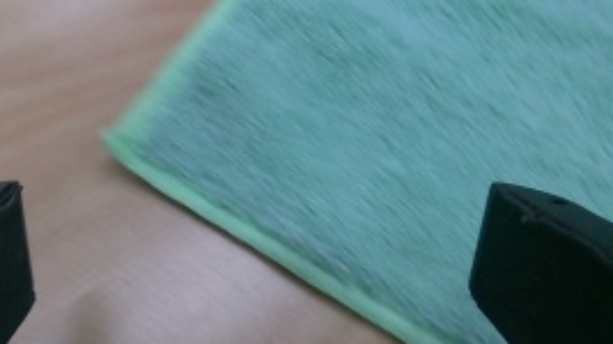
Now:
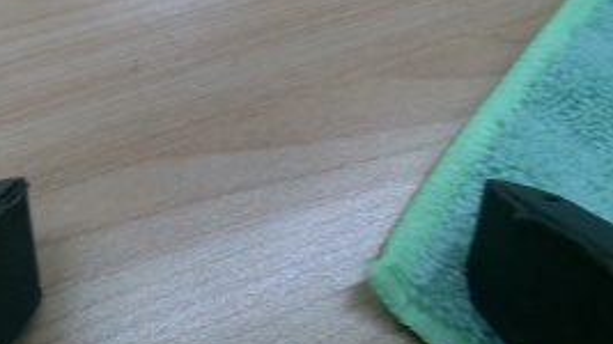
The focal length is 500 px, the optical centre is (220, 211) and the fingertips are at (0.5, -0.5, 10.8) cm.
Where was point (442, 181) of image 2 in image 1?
[159, 77]
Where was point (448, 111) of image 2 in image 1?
[173, 33]
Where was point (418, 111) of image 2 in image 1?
[154, 37]
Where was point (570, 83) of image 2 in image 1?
[259, 2]
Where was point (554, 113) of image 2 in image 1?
[247, 22]
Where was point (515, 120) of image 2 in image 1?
[219, 31]
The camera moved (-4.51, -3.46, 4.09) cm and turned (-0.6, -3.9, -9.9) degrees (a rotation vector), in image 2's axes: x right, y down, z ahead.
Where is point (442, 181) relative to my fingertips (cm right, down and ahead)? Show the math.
In image 1: (159, 77)
Lens distortion: small
Without the rotation = (159, 77) rotated by (0.6, 3.9, 9.9) degrees = (217, 66)
Shift in x = 217 - 442 = -225 px
Pixels from centre = 217 - 220 = -3 px
Depth = (focal length * move right - pixels from centre * move ahead) / shift = (500 * (-4.51) - (-3) * 4.09) / (-225) = (-2255 - (-12.27)) / (-225) = -2242.73 / (-225) = 10.0 cm
Right of the camera = (x - centre x) * depth / focal length = (442 - 220) * 10.0 / 500 = 4.4 cm
Down from the camera = (y - centre y) * depth / focal length = (181 - 211) * 10.0 / 500 = -0.6 cm
Offset = (right, down, depth) - fingertips = (4.4, -0.6, 10.0) - (0.5, -0.5, 10.8) = (3.9, -0.1, -0.8) cm
If I closed now, would that point be between the fingertips? maybe
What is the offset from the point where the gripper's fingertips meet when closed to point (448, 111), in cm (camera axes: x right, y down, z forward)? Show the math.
In image 1: (173, 33)
Lens distortion: small
Without the rotation = (173, 33) rotated by (0.6, 3.9, 9.9) degrees = (239, 25)
Shift in x = 239 - 448 = -209 px
Pixels from centre = 239 - 220 = 19 px
Depth = (focal length * move right - pixels from centre * move ahead) / shift = (500 * (-4.51) - 19 * 4.09) / (-209) = (-2255 - 77.71) / (-209) = -2332.71 / (-209) = 11.2 cm
Right of the camera = (x - centre x) * depth / focal length = (448 - 220) * 11.2 / 500 = 5.1 cm
Down from the camera = (y - centre y) * depth / focal length = (111 - 211) * 11.2 / 500 = -2.2 cm
Offset = (right, down, depth) - fingertips = (5.1, -2.2, 11.2) - (0.5, -0.5, 10.8) = (4.6, -1.7, 0.4) cm
If I closed now, would that point be between the fingertips? maybe
